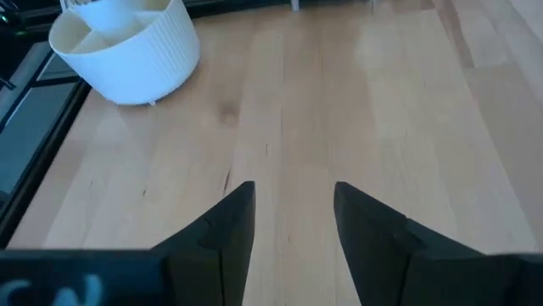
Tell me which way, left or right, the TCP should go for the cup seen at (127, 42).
Left.
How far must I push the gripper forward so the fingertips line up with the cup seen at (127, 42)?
18.9 cm.
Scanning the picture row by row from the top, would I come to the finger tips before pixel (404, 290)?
Yes.
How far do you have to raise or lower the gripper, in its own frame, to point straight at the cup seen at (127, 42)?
6.3 cm up.
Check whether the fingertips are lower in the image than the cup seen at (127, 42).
Yes.
